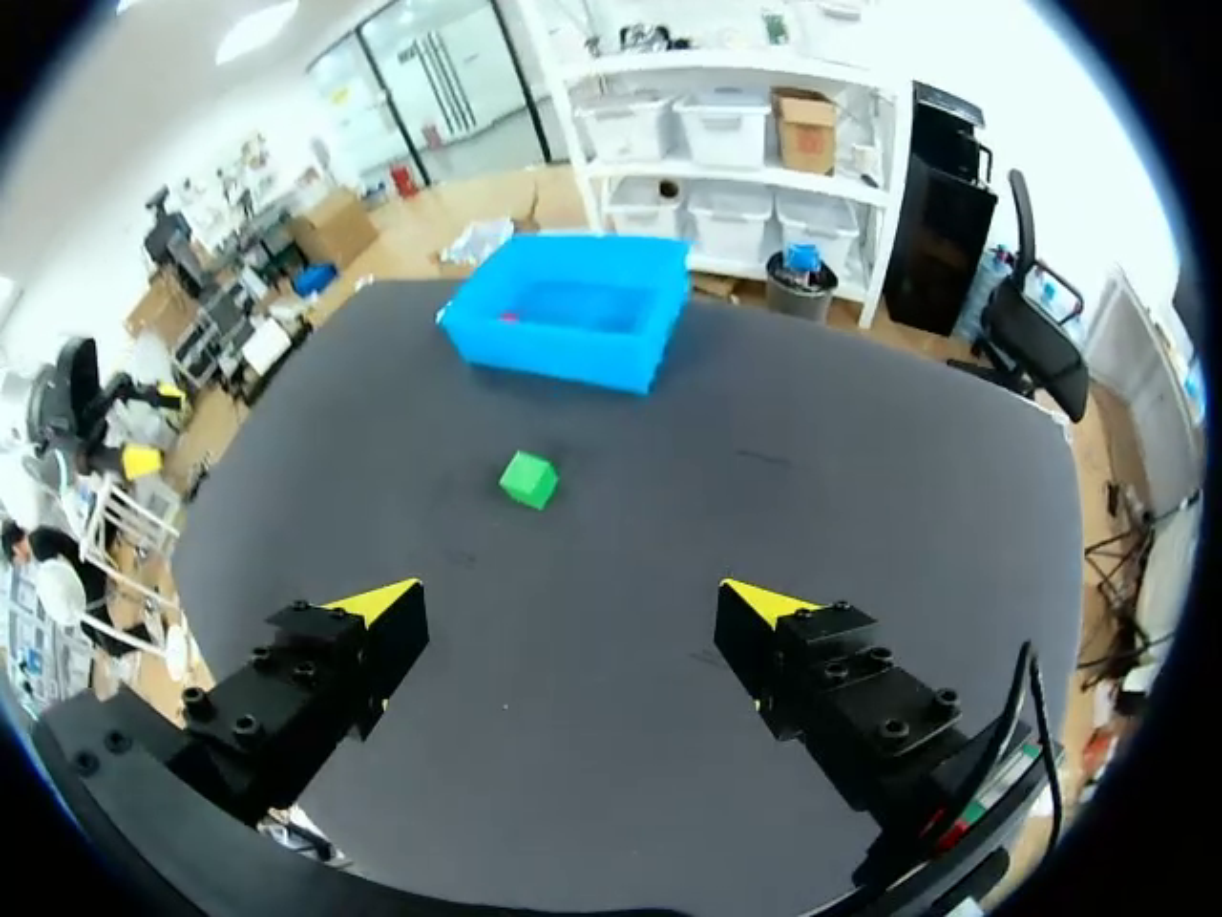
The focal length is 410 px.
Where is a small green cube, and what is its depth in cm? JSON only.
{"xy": [527, 478], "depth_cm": 30.6}
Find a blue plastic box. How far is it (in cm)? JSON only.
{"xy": [566, 306], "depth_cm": 45.6}
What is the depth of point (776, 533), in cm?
26.8
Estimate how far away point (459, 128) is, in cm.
282.7
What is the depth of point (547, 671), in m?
0.25
